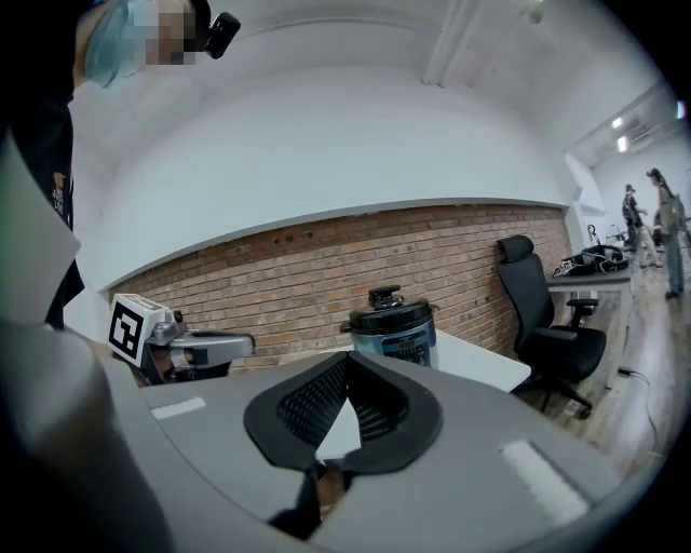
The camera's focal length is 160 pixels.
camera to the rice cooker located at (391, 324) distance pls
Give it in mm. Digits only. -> 359
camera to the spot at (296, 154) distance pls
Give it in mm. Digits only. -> 760
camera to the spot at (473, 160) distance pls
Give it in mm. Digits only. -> 818
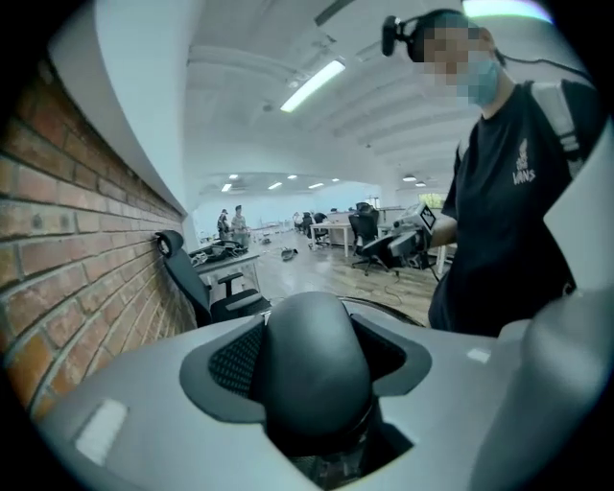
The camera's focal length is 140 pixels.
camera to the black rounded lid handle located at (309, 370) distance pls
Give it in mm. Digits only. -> 70
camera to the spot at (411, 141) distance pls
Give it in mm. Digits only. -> 3047
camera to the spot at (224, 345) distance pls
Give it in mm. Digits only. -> 64
